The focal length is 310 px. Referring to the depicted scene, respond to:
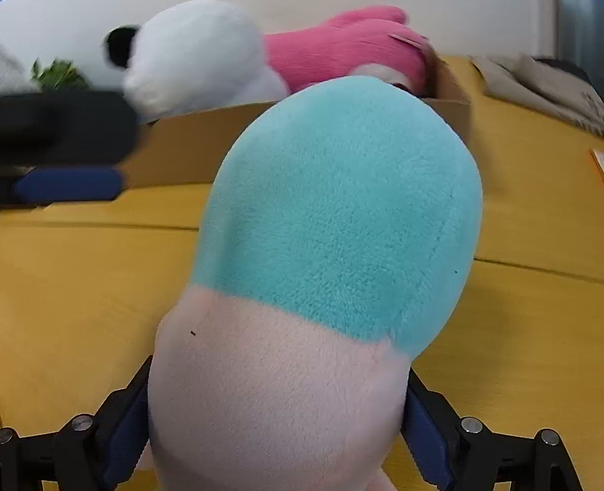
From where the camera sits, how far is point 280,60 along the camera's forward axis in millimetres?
342

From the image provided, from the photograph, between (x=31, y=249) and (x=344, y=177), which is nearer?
(x=344, y=177)

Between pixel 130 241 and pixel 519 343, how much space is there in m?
0.320

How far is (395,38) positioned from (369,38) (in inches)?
1.19

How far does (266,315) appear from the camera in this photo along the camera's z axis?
0.076 meters

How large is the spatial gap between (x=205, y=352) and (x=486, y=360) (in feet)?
0.483

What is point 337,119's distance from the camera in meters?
0.083

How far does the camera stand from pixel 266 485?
0.214ft

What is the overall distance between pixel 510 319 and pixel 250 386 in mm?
163

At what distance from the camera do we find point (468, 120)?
188 millimetres

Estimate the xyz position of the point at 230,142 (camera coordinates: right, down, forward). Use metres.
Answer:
(-0.061, -0.091, 0.254)

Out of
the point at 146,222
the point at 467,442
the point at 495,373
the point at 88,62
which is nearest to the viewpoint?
the point at 467,442

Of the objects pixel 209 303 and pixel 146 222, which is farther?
pixel 146 222

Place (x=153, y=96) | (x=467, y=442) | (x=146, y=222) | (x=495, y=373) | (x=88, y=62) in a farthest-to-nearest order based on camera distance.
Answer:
(x=88, y=62) > (x=146, y=222) > (x=153, y=96) > (x=495, y=373) > (x=467, y=442)

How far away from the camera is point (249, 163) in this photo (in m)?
0.086

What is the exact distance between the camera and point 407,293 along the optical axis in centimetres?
8.1

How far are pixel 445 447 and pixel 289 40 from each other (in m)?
0.439

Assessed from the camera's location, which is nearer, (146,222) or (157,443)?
(157,443)

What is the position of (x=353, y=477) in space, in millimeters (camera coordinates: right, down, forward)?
(17, 69, 73)

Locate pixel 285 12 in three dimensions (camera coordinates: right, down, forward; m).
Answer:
(-0.029, -0.678, 0.701)

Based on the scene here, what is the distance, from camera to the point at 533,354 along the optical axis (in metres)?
0.133

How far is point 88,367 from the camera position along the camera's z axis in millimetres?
168

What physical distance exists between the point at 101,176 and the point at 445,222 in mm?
148
